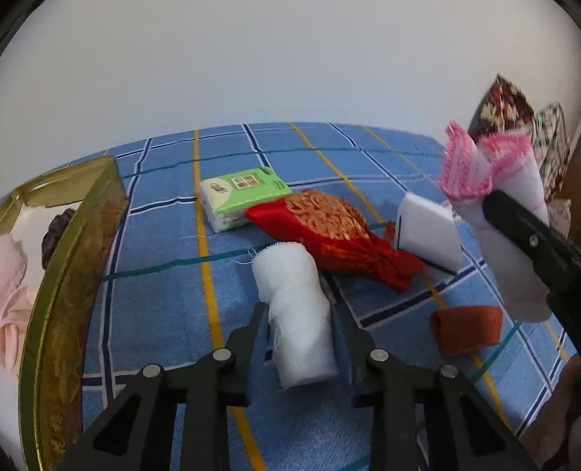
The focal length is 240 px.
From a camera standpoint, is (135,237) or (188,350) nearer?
(188,350)

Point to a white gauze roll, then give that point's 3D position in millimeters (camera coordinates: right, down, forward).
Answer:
(296, 311), at (2, 35, 107)

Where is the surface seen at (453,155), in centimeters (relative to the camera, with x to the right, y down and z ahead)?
(8.6, -4.4, 10.1)

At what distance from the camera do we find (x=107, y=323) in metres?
0.110

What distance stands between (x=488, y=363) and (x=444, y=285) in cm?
7.4

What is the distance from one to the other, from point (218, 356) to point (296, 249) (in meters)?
0.074

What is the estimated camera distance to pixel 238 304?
134 millimetres

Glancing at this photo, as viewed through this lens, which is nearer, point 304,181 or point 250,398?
point 250,398

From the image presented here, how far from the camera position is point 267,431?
0.275 feet

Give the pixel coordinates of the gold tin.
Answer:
[63,291]

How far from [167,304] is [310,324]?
0.087 metres

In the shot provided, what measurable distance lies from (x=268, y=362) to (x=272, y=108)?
364 mm

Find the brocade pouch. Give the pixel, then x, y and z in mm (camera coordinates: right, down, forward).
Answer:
(334, 233), at (26, -1, 140)

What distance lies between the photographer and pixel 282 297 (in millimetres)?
113

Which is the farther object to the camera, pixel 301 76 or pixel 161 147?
pixel 301 76

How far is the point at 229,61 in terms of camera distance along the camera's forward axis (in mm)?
269

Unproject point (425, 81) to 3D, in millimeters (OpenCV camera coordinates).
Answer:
(284, -337, 374)

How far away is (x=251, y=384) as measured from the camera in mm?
69

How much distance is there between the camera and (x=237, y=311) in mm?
131

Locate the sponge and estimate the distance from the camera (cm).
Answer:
(429, 233), 15.4 cm

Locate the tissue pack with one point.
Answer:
[243,197]

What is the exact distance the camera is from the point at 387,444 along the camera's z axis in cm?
3.7
